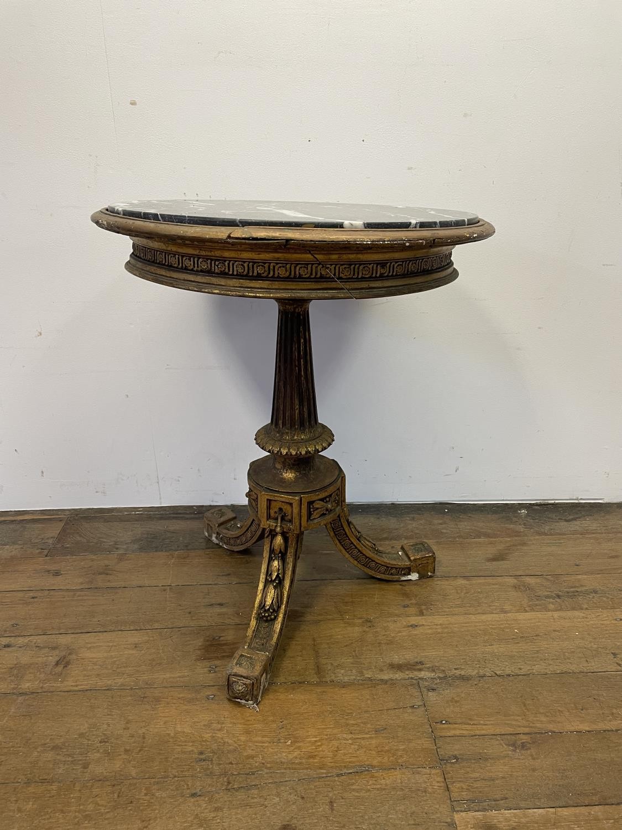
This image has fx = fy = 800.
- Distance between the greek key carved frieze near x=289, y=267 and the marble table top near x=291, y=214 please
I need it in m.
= 0.09
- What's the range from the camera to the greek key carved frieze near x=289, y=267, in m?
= 1.10
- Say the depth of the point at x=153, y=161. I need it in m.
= 1.65
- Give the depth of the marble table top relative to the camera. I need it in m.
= 1.14
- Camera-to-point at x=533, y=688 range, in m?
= 1.40
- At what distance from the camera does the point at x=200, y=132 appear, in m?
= 1.64
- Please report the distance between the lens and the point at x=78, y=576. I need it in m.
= 1.69
